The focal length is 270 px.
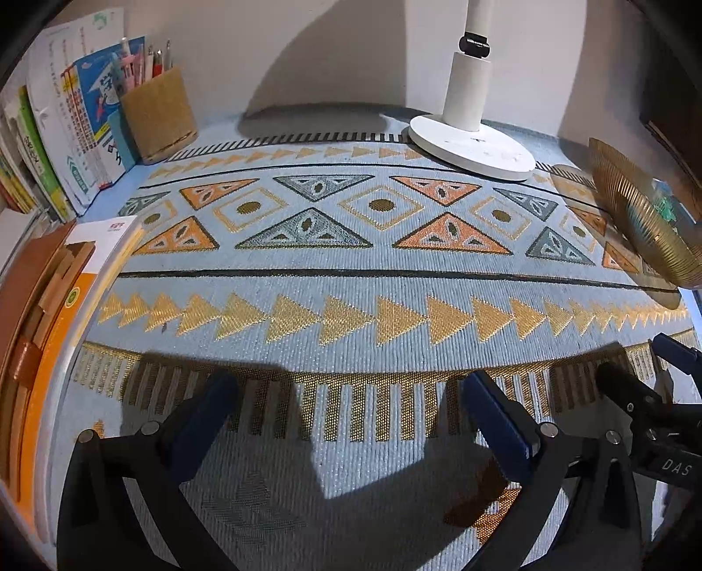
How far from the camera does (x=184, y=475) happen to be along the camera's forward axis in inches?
2.22

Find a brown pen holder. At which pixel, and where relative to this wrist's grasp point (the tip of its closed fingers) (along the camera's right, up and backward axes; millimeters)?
[157,114], offset (-246, 265, -94)

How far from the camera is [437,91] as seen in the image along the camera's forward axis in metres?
0.287

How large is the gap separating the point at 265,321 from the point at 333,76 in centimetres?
34.5

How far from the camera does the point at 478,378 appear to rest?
0.096 meters

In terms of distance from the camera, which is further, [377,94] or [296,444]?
[377,94]

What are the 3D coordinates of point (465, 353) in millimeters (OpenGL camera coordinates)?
(57, -29, -120)

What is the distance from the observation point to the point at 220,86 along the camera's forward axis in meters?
0.277

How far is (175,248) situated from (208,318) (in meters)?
0.074

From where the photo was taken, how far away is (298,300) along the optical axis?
5.44 inches

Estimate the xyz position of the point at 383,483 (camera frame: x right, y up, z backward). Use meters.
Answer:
(0.014, -0.075, -0.087)

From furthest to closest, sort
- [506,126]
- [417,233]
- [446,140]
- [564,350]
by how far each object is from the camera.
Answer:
[506,126] → [446,140] → [417,233] → [564,350]

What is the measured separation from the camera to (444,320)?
0.131 m

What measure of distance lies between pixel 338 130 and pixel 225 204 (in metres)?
0.172

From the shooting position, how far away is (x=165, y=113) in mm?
231

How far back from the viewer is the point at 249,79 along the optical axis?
27.5 cm

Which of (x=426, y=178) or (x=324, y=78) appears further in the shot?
(x=324, y=78)

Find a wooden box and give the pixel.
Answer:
(40, 316)

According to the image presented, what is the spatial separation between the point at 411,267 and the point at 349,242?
0.134 feet
